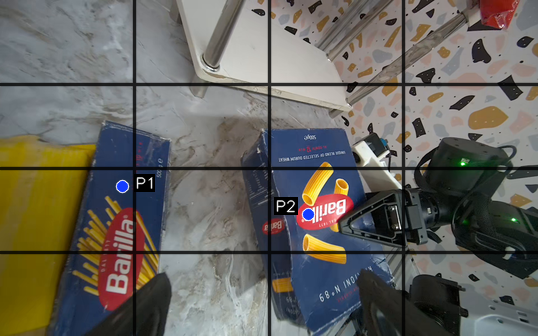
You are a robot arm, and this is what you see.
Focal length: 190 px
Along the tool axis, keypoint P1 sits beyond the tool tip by 106mm.
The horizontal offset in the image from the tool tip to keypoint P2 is 49mm to the right.
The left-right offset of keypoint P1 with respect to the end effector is 148mm to the left.
